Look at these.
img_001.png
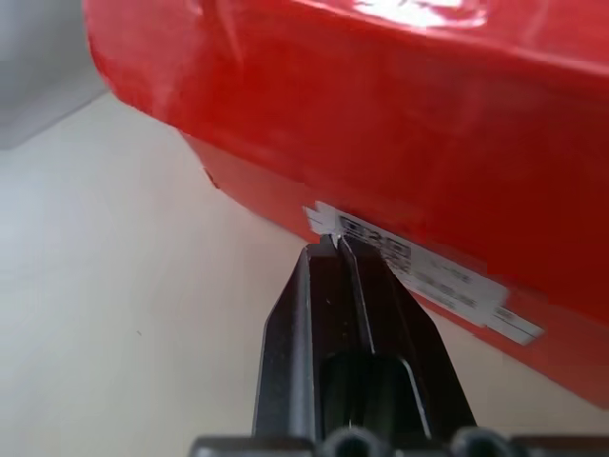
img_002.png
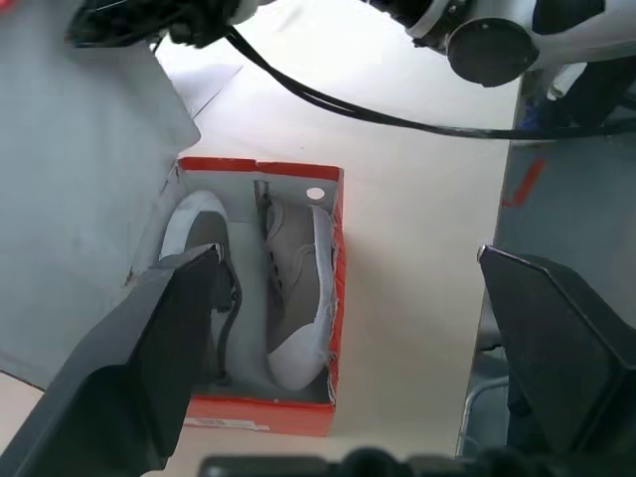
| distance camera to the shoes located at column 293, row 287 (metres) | 0.27 |
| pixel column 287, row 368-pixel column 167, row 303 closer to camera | pixel column 167, row 303 |
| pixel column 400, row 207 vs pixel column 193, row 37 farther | pixel column 400, row 207 |
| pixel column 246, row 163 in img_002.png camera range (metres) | 0.32 |
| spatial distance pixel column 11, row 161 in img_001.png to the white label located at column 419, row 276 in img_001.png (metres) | 0.21 |
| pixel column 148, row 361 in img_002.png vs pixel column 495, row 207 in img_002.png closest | pixel column 148, row 361 in img_002.png |
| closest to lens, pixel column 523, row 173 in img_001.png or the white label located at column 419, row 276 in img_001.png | pixel column 523, row 173 in img_001.png |
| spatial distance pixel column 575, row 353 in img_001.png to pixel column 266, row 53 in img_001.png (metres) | 0.10 |
